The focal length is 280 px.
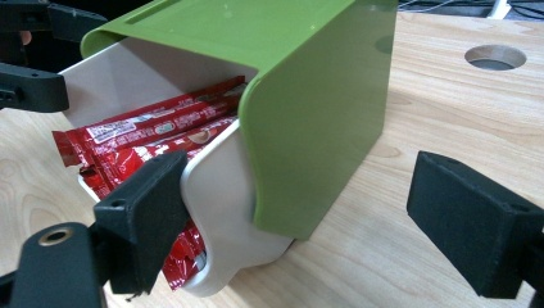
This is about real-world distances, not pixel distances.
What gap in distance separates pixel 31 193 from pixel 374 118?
1.091 ft

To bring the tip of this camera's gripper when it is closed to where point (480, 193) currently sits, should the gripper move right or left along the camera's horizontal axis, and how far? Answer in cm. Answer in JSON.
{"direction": "right", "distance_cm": 4.3}

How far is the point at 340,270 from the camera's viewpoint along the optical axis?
17.0cm

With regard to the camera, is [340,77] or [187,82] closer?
[340,77]

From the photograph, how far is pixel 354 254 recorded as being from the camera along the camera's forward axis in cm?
17.5

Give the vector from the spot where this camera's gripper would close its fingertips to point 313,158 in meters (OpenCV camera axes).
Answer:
(0.013, -0.004, 0.035)

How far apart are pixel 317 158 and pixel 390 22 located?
0.307 feet

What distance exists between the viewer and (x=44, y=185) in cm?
28.4

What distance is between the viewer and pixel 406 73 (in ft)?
0.95

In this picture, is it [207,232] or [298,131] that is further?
[298,131]

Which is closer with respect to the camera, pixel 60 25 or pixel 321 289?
pixel 321 289

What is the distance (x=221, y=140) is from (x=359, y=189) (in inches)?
5.80

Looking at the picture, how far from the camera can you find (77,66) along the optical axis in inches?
6.40

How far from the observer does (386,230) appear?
181 mm

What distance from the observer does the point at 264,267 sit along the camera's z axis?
0.592 ft

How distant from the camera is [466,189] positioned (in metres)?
0.07

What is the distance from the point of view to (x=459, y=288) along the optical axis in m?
0.15

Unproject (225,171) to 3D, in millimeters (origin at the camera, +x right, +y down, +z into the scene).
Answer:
(-15, 6, 92)

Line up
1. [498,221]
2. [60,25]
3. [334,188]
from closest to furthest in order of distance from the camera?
[498,221]
[334,188]
[60,25]

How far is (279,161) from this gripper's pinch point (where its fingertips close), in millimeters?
10

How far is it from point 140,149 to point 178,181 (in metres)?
0.10

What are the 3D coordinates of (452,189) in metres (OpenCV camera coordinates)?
(0.050, 0.010, 0.077)

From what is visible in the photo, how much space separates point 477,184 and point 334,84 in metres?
0.08

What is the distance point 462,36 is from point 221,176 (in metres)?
0.36

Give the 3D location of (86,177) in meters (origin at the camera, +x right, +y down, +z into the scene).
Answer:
(-0.111, 0.014, 0.166)

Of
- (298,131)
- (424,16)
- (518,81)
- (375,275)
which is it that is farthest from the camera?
(424,16)

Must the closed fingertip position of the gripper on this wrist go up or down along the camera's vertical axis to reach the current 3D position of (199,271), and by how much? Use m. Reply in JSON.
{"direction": "down", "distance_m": 0.042}
